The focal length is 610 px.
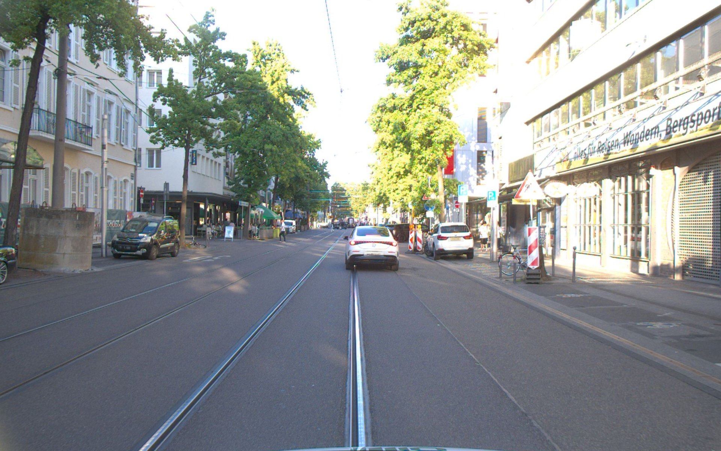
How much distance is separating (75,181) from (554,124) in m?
23.4

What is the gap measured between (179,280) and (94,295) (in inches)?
148

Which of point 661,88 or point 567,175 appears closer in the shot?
point 661,88

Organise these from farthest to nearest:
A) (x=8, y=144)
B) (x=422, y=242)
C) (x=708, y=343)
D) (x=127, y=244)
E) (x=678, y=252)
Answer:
(x=422, y=242), (x=127, y=244), (x=8, y=144), (x=678, y=252), (x=708, y=343)

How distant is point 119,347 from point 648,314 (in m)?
8.78

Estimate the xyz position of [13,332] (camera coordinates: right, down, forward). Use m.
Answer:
(-4.90, 1.47, 8.42)

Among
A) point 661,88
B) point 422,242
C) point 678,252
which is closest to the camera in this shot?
point 661,88

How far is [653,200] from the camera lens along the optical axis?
19.2m

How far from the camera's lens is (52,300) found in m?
12.0

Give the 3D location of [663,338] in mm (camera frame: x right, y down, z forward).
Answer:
(4332, 1619, 8846)

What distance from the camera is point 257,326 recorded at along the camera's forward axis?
9.13m

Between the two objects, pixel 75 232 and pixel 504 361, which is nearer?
pixel 504 361

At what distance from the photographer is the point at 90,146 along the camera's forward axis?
99.7ft

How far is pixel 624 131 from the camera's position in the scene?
20.0 metres

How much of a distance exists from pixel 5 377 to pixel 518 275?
15.2m

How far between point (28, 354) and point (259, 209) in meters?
59.6

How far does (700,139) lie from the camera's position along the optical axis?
1572 cm

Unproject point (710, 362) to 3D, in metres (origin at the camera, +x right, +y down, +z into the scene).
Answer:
(4.15, 1.62, 7.32)

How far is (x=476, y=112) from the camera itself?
167ft

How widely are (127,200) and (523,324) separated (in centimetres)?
3322

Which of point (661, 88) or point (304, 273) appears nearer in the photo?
point (661, 88)

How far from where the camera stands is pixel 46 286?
14695mm

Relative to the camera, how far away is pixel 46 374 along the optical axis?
6.19 meters
